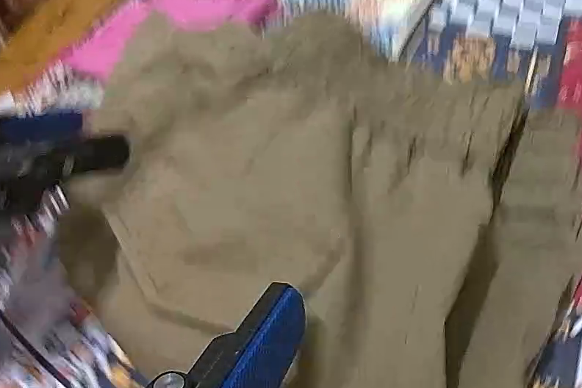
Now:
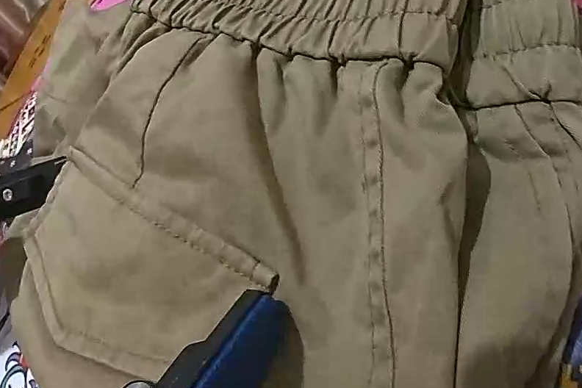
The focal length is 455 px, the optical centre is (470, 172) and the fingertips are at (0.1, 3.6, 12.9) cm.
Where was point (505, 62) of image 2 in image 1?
[527, 189]
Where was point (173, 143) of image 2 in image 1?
[274, 173]
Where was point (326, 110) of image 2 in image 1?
[399, 180]
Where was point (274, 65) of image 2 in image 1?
[366, 141]
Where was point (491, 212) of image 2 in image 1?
[504, 276]
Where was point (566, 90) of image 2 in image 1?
[564, 212]
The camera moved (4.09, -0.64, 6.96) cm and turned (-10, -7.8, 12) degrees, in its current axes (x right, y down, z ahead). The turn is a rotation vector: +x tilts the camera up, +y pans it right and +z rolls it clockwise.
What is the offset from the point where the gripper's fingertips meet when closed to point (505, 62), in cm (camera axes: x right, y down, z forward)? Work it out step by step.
Match in image 1: (527, 189)
Lens distortion: small
With the camera's turn undone = (527, 189) rotated by (10, 7.8, -12) degrees = (586, 90)
Disparity in x = 586 − 505 = 81 px
Pixels from centre = 586 − 470 = 116 px
Depth = (focal length × move right − pixels from centre × move ahead) ÷ disparity = (455 × 4.09 − 116 × 6.96) ÷ 81 = (1860.95 − 807.36) ÷ 81 = 1053.59 ÷ 81 = 13.0 cm
Right of the camera = (x − centre x) × depth ÷ focal length = (505 − 470) × 13.0 ÷ 455 = 1.0 cm
Down from the camera = (y − centre y) × depth ÷ focal length = (62 − 172) × 13.0 ÷ 455 = -3.1 cm
From the fingertips = (right, down, depth) − fingertips = (1.0, -3.1, 13.0) − (0.1, 3.6, 12.9) = (0.9, -6.7, 0.1) cm
Would the fingertips close on that exact spot? no
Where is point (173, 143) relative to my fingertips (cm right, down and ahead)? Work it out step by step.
Match in image 1: (274, 173)
Lens distortion: too large to triangulate
Depth ≈ 12.2 cm
Right of the camera ≈ -9.4 cm
Down from the camera ≈ -0.9 cm
From the fingertips = (right, down, depth) − fingertips = (-9.4, -0.9, 12.2) − (0.1, 3.6, 12.9) = (-9.5, -4.5, -0.7) cm
Would the fingertips close on that exact spot? no
